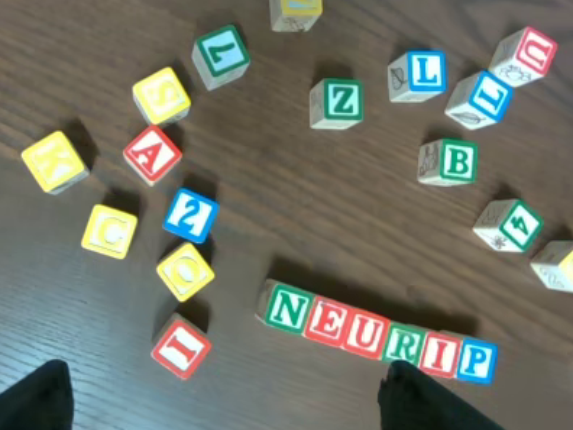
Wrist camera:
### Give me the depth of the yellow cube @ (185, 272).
about 31.7 cm

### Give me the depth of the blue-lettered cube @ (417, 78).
about 34.5 cm

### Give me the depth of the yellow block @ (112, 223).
about 30.9 cm

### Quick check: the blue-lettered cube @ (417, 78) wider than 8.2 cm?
nope

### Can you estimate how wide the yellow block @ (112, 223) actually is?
about 3.0 cm

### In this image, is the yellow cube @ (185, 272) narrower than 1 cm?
nope

